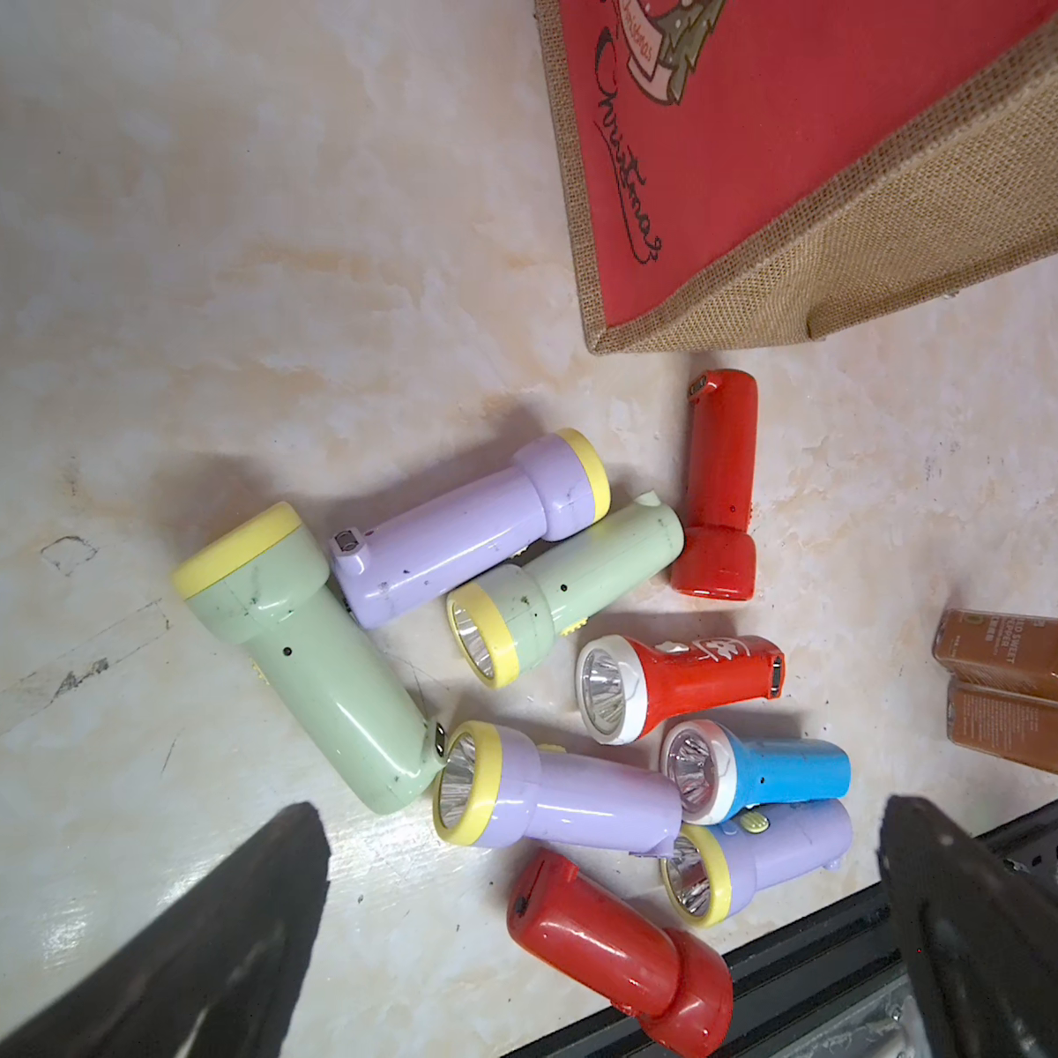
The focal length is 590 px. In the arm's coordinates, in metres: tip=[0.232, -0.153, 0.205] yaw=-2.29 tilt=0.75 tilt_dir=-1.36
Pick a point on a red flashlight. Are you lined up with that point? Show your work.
Red flashlight: pixel (659, 975)
Where the gripper would land if it went straight down: (399, 686)
Gap right in the image: about 0.126 m
Gap up in the image: about -0.137 m
Image right, in the arm's axes = (cos(yaw), sin(yaw)) = (cos(-2.29), sin(-2.29)) = (-0.659, -0.752)
Image up, in the arm's axes = (-sin(yaw), cos(yaw)) = (0.752, -0.659)
Move = gap right * image right + gap up * image up = 0.126 * (-0.659, -0.752) + (-0.137) * (0.752, -0.659) = (-0.186, -0.004) m
New position = tip + move = (0.232, -0.153) + (-0.186, -0.004) = (0.046, -0.157) m
Length of the move = sqrt((-0.186)^2 + (-0.004)^2) = 0.186 m
Lined up (within 0.02 m)? 0.186 >= 0.02, so no
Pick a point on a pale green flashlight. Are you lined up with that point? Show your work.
Pale green flashlight: pixel (517, 607)
Where the gripper would land if it went straight down: (399, 686)
Gap right in the image: about 0.045 m
Gap up in the image: about 0.029 m
Image right, in the arm's axes = (cos(yaw), sin(yaw)) = (cos(-2.29), sin(-2.29)) = (-0.659, -0.752)
Image up, in the arm's axes = (-sin(yaw), cos(yaw)) = (0.752, -0.659)
Move = gap right * image right + gap up * image up = 0.045 * (-0.659, -0.752) + 0.029 * (0.752, -0.659) = (-0.008, -0.053) m
New position = tip + move = (0.232, -0.153) + (-0.008, -0.053) = (0.224, -0.206) m
Length of the move = sqrt((-0.008)^2 + (-0.053)^2) = 0.054 m
Lined up (within 0.02 m)? 0.054 >= 0.02, so no
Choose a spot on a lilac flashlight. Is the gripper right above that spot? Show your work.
Lilac flashlight: pixel (429, 548)
Where the gripper would land if it went straight down: (399, 686)
Gap right in the image: about 0.009 m
Gap up in the image: about 0.052 m
Image right, in the arm's axes = (cos(yaw), sin(yaw)) = (cos(-2.29), sin(-2.29)) = (-0.659, -0.752)
Image up, in the arm's axes = (-sin(yaw), cos(yaw)) = (0.752, -0.659)
Move = gap right * image right + gap up * image up = 0.009 * (-0.659, -0.752) + 0.052 * (0.752, -0.659) = (0.033, -0.041) m
New position = tip + move = (0.232, -0.153) + (0.033, -0.041) = (0.265, -0.194) m
Length of the move = sqrt(0.033^2 + (-0.041)^2) = 0.053 m
Lined up (within 0.02 m)? 0.053 >= 0.02, so no
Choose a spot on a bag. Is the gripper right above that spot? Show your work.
Bag: pixel (823, 160)
Where the gripper would land if it went straight down: (399, 686)
Gap right in the image: about 0.108 m
Gap up in the image: about 0.170 m
Image right, in the arm's axes = (cos(yaw), sin(yaw)) = (cos(-2.29), sin(-2.29)) = (-0.659, -0.752)
Image up, in the arm's axes = (-sin(yaw), cos(yaw)) = (0.752, -0.659)
Move = gap right * image right + gap up * image up = 0.108 * (-0.659, -0.752) + 0.170 * (0.752, -0.659) = (0.057, -0.193) m
New position = tip + move = (0.232, -0.153) + (0.057, -0.193) = (0.289, -0.346) m
Length of the move = sqrt(0.057^2 + (-0.193)^2) = 0.201 m
Lined up (within 0.02 m)? 0.201 >= 0.02, so no
